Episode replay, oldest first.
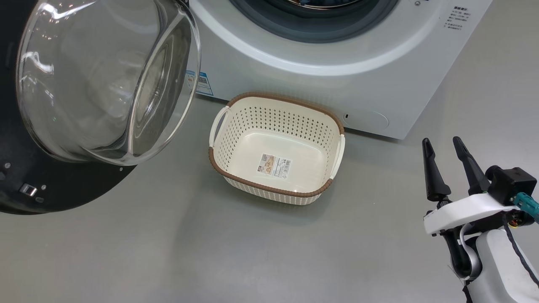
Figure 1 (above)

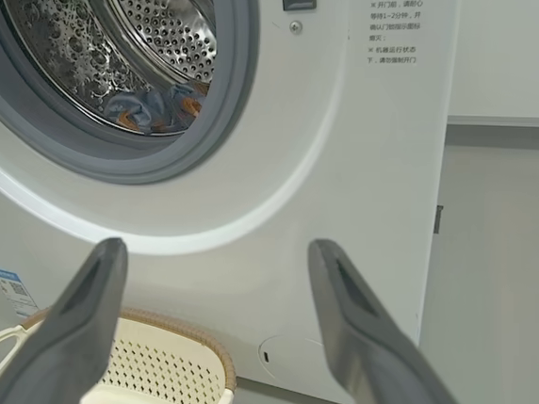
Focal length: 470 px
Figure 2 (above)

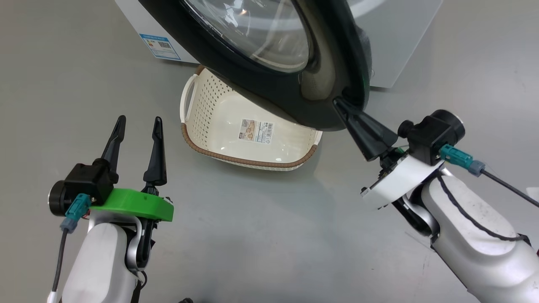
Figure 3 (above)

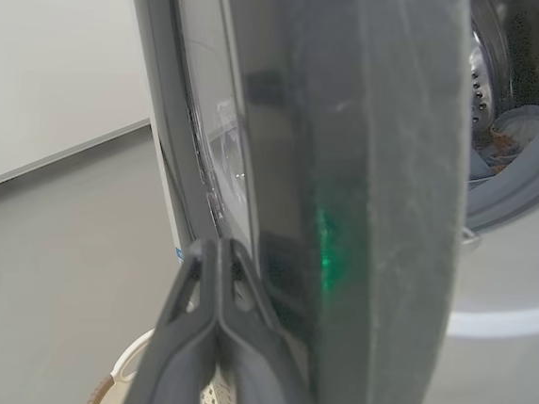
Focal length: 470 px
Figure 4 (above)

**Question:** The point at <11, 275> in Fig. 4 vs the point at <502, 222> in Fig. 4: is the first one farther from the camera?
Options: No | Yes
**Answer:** Yes

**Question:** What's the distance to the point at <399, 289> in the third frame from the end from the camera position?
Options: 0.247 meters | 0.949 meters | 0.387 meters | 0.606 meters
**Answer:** 0.387 meters

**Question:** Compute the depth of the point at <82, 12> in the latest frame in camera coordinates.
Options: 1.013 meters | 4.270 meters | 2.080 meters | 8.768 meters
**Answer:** 1.013 meters

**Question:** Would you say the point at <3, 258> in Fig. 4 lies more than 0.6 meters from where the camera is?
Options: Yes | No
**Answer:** Yes

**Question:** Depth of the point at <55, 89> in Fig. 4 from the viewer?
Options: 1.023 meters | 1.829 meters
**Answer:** 1.023 meters

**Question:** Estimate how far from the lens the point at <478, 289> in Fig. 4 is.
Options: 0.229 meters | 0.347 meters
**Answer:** 0.347 meters

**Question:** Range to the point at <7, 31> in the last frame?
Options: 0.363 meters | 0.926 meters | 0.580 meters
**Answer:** 0.926 meters

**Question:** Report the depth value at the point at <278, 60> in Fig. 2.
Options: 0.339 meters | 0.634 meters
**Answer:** 0.339 meters

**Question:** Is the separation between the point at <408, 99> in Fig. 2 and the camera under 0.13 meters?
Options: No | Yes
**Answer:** No

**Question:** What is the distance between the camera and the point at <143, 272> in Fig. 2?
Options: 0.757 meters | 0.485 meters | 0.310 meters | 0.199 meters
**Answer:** 0.485 meters

